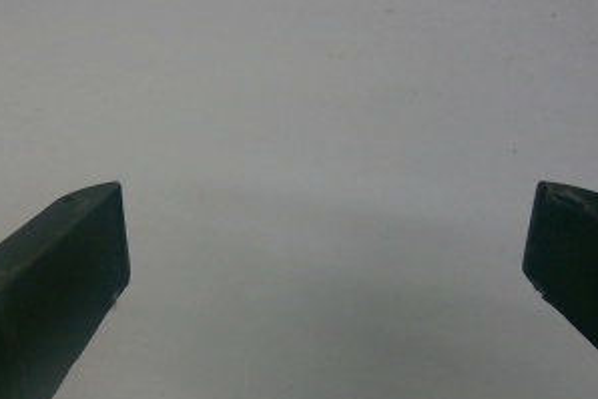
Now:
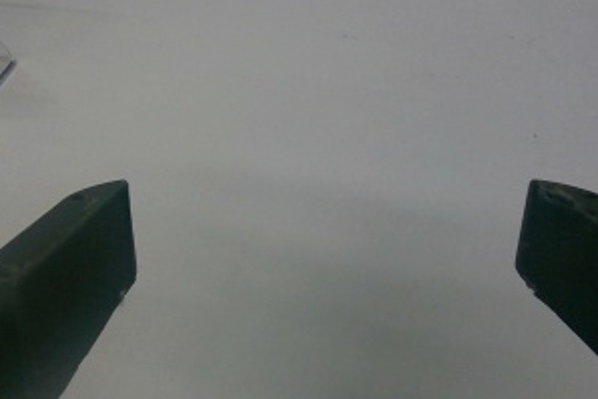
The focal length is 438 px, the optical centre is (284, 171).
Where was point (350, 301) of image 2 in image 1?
[338, 306]
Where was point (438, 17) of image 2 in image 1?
[423, 32]
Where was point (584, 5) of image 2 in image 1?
[562, 23]
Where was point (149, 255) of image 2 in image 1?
[140, 261]
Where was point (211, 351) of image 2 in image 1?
[201, 356]
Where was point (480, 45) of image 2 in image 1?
[464, 59]
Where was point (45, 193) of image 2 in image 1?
[35, 199]
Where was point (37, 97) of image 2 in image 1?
[28, 104]
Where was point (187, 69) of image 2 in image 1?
[179, 78]
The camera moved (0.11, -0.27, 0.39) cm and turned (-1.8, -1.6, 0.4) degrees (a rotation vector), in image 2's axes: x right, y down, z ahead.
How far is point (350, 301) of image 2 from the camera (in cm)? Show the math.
In image 1: (338, 306)
Lens distortion: small
Corrected for the turn = (338, 306) rotated by (1.8, 1.6, -0.4) degrees = (351, 291)
Shift in y = 291 − 301 = -10 px
Pixels from centre = 291 − 171 = 120 px
Depth = (focal length × move down − pixels from centre × move ahead) ÷ shift = (438 × (-0.27) − 120 × 0.39) ÷ (-10) = (-118.26 − 46.8) ÷ (-10) = -165.06 ÷ (-10) = 16.5 cm
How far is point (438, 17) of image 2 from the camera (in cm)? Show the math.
In image 1: (423, 32)
Lens distortion: small
Corrected for the turn = (423, 32) rotated by (1.8, 1.6, -0.4) degrees = (437, 14)
Shift in y = 14 − 17 = -3 px, too small to triangulate
Depth ≈ 23.9 cm
